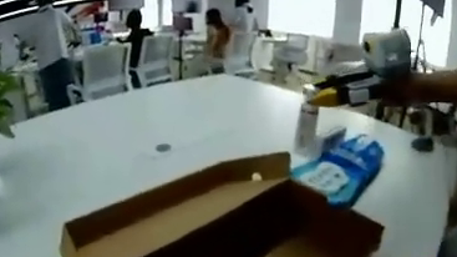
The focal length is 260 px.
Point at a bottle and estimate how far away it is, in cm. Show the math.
Location: (305, 144)
Opposite edges: (305, 155), (307, 85)
Size in the image = sqrt((307 - 305)^2 + (155 - 85)^2) = 70 px
Physical size ≈ 12.2 cm
Depth = focal length * physical size / size in the image = 260 * 12.2 / 70 = 45.3 cm
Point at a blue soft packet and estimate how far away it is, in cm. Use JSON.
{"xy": [341, 172], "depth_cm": 48.4}
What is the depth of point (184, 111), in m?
0.851
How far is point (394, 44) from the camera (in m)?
0.321
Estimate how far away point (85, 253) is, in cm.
27.5
